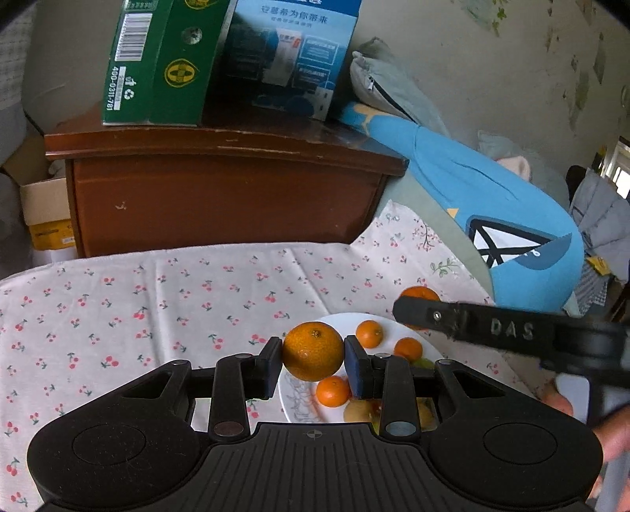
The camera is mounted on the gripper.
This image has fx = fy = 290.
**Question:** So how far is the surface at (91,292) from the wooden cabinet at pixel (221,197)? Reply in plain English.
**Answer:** About 200 millimetres apart.

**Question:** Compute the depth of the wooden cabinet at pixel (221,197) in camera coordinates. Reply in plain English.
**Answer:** 349 millimetres, roughly.

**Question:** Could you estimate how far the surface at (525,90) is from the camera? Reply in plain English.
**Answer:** The surface at (525,90) sits about 855 millimetres away.

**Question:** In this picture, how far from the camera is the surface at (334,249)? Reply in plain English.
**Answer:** Somewhere near 464 millimetres.

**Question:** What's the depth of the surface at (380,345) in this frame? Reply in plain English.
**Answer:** Looks like 331 millimetres.

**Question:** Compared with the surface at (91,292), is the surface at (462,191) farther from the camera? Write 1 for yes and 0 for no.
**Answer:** 1

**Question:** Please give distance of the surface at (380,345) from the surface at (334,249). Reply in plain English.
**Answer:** That's roughly 186 millimetres.

